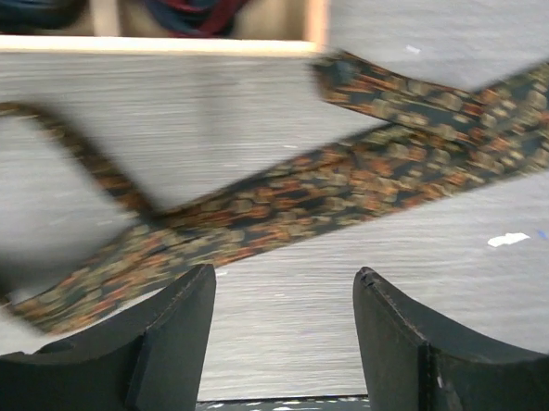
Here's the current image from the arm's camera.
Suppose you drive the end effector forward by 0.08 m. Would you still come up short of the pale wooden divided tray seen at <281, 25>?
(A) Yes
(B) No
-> A
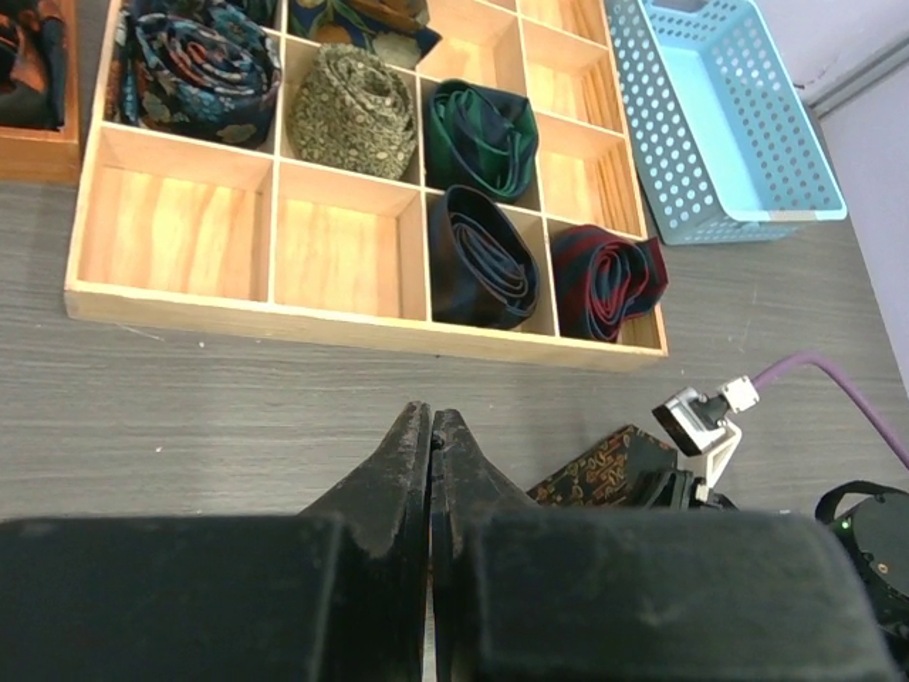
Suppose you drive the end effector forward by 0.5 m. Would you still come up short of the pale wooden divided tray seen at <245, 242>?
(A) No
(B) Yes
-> A
